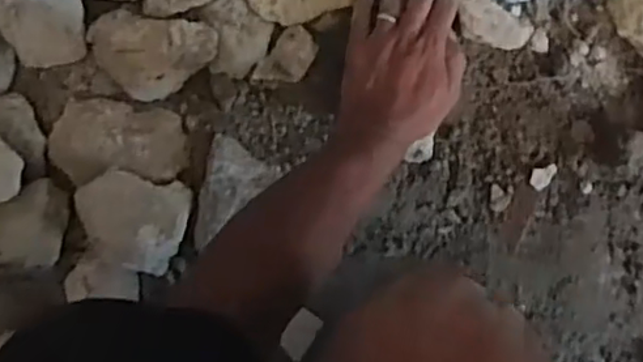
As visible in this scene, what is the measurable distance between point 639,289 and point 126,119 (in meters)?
0.470

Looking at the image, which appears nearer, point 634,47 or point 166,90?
point 634,47

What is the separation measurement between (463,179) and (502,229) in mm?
54

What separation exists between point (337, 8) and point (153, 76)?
17.2 cm

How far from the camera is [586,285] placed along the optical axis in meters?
0.660

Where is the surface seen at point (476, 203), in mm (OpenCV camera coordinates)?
(135, 18, 662)

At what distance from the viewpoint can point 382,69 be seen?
0.591 m

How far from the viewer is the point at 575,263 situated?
659 millimetres

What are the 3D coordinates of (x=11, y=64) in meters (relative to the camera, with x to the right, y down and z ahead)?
(-0.290, -0.110, 0.711)

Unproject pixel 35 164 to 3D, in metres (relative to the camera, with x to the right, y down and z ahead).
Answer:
(-0.255, -0.017, 0.690)

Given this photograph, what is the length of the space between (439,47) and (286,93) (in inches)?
5.83

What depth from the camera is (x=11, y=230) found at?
2.210ft

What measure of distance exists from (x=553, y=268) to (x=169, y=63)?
378 millimetres

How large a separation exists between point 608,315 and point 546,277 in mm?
60

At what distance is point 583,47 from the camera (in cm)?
63.4

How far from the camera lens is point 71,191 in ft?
2.253

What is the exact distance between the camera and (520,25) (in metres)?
0.635

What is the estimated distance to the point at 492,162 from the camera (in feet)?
2.161

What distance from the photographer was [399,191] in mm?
663
